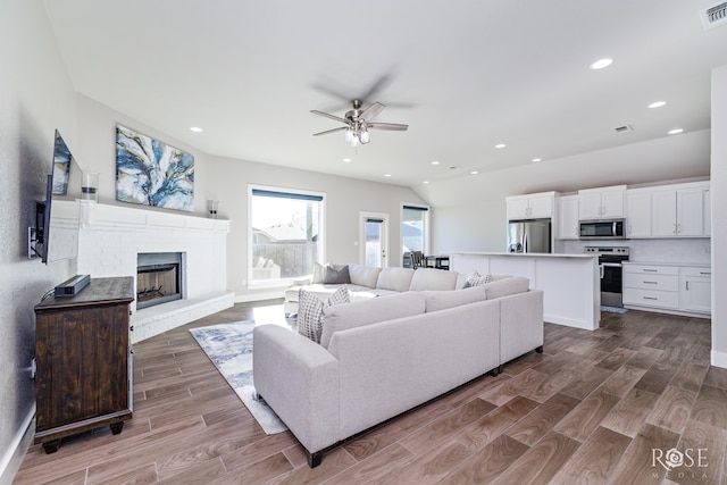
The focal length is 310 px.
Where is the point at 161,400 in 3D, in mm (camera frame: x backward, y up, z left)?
(-2373, -1194, 1524)

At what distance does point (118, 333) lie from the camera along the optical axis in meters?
1.93

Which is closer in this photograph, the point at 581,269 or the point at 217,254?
the point at 581,269

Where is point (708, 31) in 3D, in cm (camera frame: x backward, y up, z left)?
(-233, 157, -256)

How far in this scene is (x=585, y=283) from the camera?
419 centimetres

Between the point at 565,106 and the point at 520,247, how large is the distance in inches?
154

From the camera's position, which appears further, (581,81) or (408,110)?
(408,110)

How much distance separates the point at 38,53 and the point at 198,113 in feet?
5.80

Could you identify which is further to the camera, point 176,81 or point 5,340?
point 176,81

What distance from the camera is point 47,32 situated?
2201 mm

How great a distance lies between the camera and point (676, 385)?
2564 mm

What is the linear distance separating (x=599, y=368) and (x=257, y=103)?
4396 millimetres

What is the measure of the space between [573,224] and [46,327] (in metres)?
7.75

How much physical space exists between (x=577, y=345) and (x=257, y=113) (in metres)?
4.61

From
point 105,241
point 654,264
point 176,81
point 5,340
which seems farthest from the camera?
point 654,264

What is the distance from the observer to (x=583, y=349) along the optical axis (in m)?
3.44

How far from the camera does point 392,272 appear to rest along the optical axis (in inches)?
191

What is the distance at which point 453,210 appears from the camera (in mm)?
9172

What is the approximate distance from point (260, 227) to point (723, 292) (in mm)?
6427

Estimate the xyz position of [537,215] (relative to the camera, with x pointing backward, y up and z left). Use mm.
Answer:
(-6801, 591, -3778)

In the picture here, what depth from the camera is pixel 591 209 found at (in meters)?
6.18

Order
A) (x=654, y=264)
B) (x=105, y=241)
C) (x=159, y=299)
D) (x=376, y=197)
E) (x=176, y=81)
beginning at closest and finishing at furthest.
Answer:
(x=176, y=81) < (x=105, y=241) < (x=159, y=299) < (x=654, y=264) < (x=376, y=197)

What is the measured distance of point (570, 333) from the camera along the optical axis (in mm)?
4023
